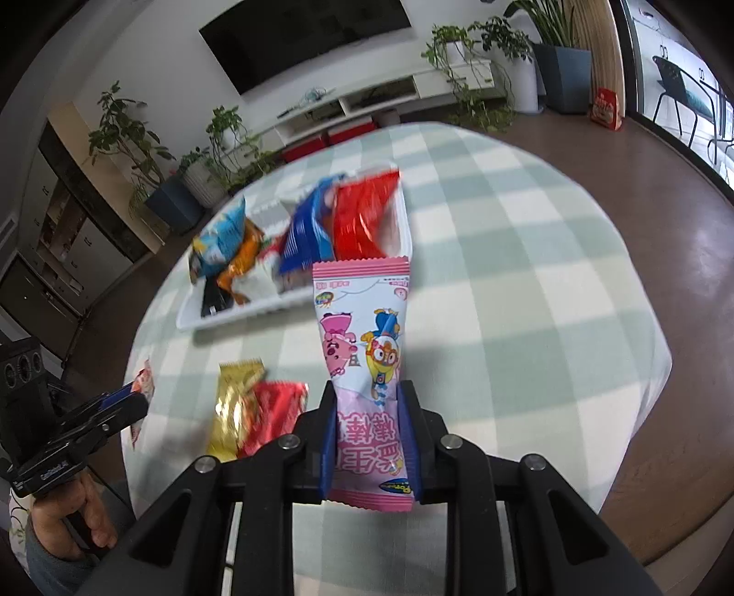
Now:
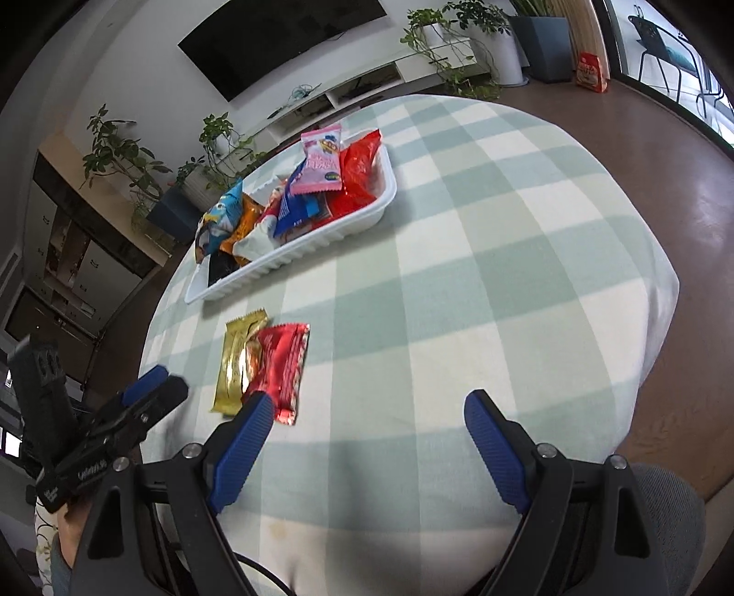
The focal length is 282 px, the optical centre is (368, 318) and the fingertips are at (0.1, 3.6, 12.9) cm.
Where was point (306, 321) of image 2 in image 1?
[304, 381]
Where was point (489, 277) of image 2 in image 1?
[495, 368]
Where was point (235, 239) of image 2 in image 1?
[233, 272]
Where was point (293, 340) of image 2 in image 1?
[291, 402]
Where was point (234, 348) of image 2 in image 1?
[229, 398]
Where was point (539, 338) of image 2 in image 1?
[533, 439]
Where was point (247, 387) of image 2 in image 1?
[244, 443]
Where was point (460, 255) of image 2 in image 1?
[469, 339]
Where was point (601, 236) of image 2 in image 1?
[609, 335]
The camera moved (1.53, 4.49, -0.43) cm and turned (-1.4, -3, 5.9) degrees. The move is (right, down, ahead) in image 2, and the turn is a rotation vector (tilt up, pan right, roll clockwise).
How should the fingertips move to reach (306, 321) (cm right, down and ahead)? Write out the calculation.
Same point in image 1: (304, 381)
Lens distortion: small
With the camera's turn undone = (304, 381) rotated by (1.4, 3, -5.9) degrees = (326, 379)
Disparity in y = 379 - 321 = 58 px
Pixels from centre = 379 - 318 = 61 px
Depth = (focal length × move down - pixels from centre × move ahead) / disparity = (282 × 4.49 - 61 × (-0.43)) / 58 = (1266.18 - (-26.23)) / 58 = 1292.41 / 58 = 22.3 cm
Right of the camera = (x - centre x) × depth / focal length = (306 - 368) × 22.3 / 282 = -4.9 cm
Down from the camera = (y - centre y) × depth / focal length = (321 - 318) × 22.3 / 282 = 0.2 cm
From the fingertips = (right, down, depth) - fingertips = (-4.9, 0.2, 22.3) - (0.1, 3.6, 12.9) = (-5.0, -3.4, 9.4) cm
If I closed now, would that point be between the fingertips? no
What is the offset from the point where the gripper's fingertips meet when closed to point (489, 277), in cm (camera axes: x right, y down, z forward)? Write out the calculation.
Same point in image 1: (495, 368)
Lens distortion: too large to triangulate
Depth ≈ 16.2 cm
Right of the camera ≈ 7.5 cm
Down from the camera ≈ -2.6 cm
From the fingertips = (right, down, depth) - fingertips = (7.5, -2.6, 16.2) - (0.1, 3.6, 12.9) = (7.4, -6.2, 3.3) cm
If I closed now, would that point be between the fingertips? no
